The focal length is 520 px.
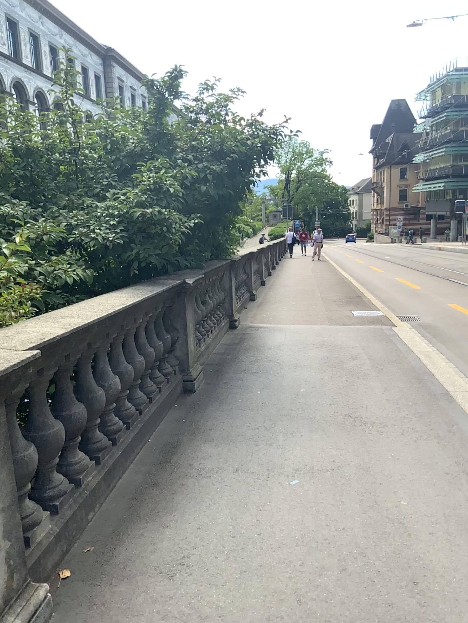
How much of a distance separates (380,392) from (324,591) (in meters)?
2.53

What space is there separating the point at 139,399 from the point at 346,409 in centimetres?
161

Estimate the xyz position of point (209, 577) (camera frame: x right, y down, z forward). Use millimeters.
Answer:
(-97, 1136, 2162)

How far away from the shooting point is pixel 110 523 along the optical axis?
101 inches

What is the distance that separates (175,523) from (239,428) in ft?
4.12

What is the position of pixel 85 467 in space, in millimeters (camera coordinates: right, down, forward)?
(-772, 851, 2711)

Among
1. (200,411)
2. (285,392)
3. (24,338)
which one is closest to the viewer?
(24,338)

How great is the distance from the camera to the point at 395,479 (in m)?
2.98

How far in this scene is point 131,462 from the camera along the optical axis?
319cm

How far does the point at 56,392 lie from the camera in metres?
2.42

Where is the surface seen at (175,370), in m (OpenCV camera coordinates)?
(-0.51, 0.58, 4.57)

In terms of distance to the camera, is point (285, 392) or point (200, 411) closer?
point (200, 411)

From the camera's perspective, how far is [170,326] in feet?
14.6

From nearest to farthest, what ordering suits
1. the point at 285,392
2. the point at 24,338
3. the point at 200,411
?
the point at 24,338
the point at 200,411
the point at 285,392

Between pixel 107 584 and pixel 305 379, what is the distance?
296cm

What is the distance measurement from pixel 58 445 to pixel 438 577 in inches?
69.6

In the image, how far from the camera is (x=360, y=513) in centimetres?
264

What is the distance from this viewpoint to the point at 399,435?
356 cm

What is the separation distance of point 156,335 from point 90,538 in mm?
1840

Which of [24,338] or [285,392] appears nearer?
[24,338]

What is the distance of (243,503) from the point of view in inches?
108

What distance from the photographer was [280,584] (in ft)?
6.92
